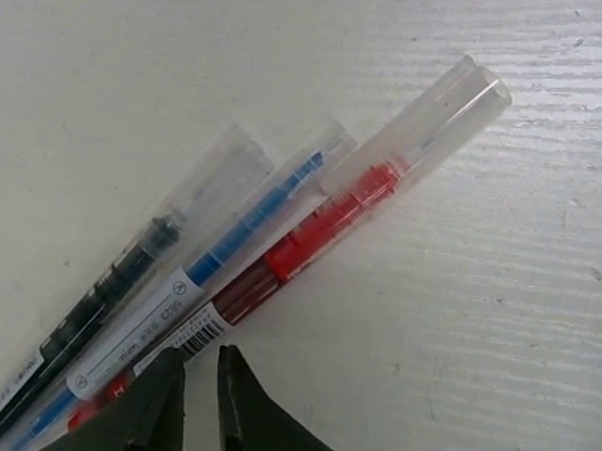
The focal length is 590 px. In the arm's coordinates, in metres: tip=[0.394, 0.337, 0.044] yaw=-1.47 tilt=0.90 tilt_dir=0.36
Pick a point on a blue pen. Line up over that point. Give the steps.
Blue pen: at (181, 292)
Going straight down, the gripper lands at: (209, 355)
Error right in the picture ≈ -0.006 m
Error up in the picture ≈ 0.017 m
Picture right, in the arm's axes = (cos(yaw), sin(yaw)) = (cos(-1.47), sin(-1.47)) = (0.101, -0.995)
Picture up, in the arm's axes = (-sin(yaw), cos(yaw)) = (0.995, 0.101)
Move = error right × picture right + error up × picture up = -0.006 × (0.101, -0.995) + 0.017 × (0.995, 0.101) = (0.016, 0.008) m
Target = tip + move = (0.394, 0.337) + (0.016, 0.008) = (0.410, 0.345) m
Distance to move = √(0.016² + 0.008²) = 0.018 m
Lined up before the move (within 0.02 m)? 0.018 < 0.02, so yes
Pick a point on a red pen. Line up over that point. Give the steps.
Red pen: at (465, 100)
Going straight down, the gripper lands at: (209, 355)
Error right in the picture ≈ 0.064 m
Error up in the picture ≈ 0.062 m
Picture right, in the arm's axes = (cos(yaw), sin(yaw)) = (cos(-1.47), sin(-1.47)) = (0.101, -0.995)
Picture up, in the arm's axes = (-sin(yaw), cos(yaw)) = (0.995, 0.101)
Move = error right × picture right + error up × picture up = 0.064 × (0.101, -0.995) + 0.062 × (0.995, 0.101) = (0.068, -0.057) m
Target = tip + move = (0.394, 0.337) + (0.068, -0.057) = (0.462, 0.280) m
Distance to move = √(0.068² + (-0.057)²) = 0.089 m
Lined up before the move (within 0.02 m)? 0.089 ≥ 0.02, so no
